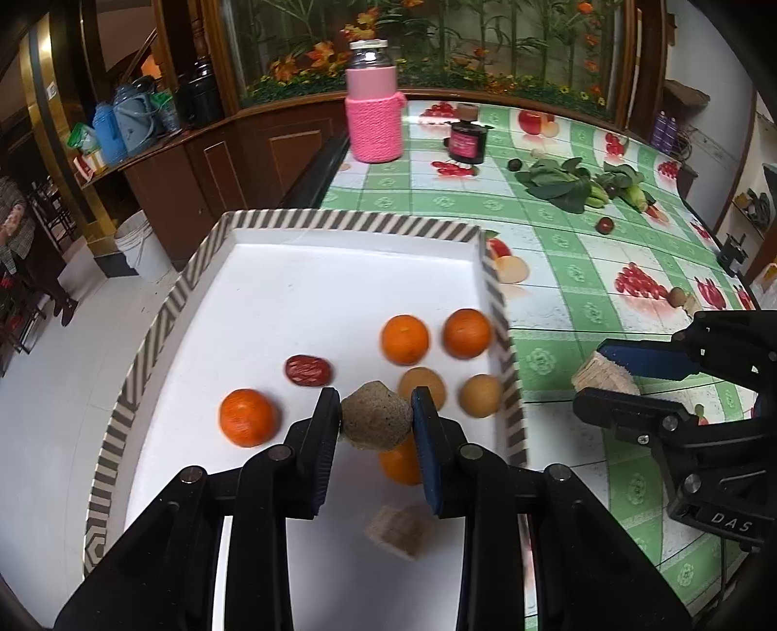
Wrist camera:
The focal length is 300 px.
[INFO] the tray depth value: 22.7 centimeters
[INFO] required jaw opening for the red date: 1.8 centimeters
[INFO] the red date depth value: 16.8 centimeters
